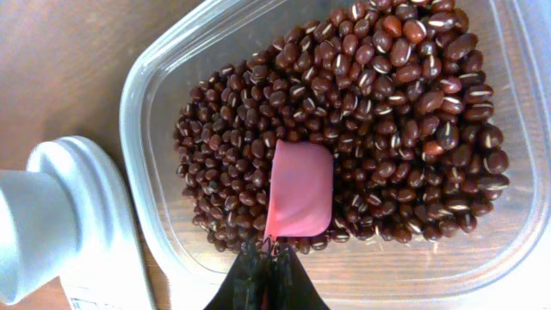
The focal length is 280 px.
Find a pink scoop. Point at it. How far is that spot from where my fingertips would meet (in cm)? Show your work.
Where the fingertips would meet: pixel (272, 257), depth ~ 9.5 cm
Pink scoop: pixel (301, 186), depth ~ 10.3 cm
Ahead = object depth - fingertip depth = 10.3 - 9.5 = 0.8 cm
Right of the fingertips ~ 1.1 cm
Down from the fingertips ~ -2.3 cm
Distance = sqrt(ahead**2 + right**2 + down**2) = sqrt(0.8**2 + 1.1**2 + (-2.3)**2) = 2.7 cm
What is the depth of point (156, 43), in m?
0.115
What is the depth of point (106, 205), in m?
0.249
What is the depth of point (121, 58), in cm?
25.4
